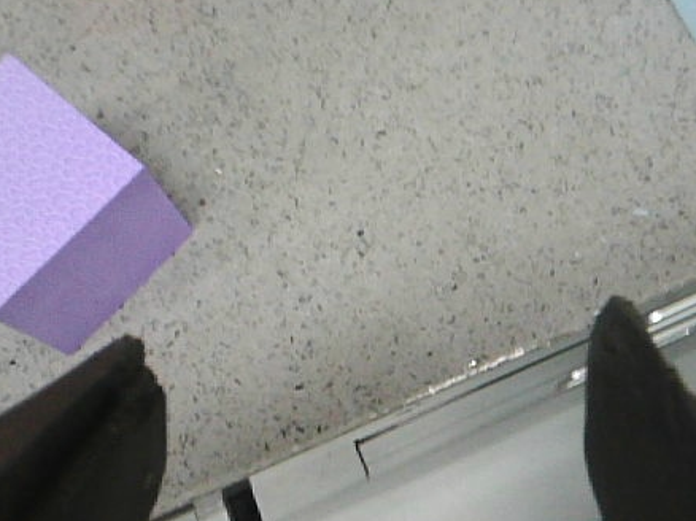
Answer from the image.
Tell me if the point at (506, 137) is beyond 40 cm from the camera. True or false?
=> false
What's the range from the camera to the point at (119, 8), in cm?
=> Around 32.1 cm.
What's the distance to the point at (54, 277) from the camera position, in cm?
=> I'd estimate 23.6 cm.
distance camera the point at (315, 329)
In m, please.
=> It's about 0.279 m away.
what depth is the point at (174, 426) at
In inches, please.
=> Around 10.7 in.
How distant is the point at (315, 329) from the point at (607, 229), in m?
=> Estimated: 0.114 m.
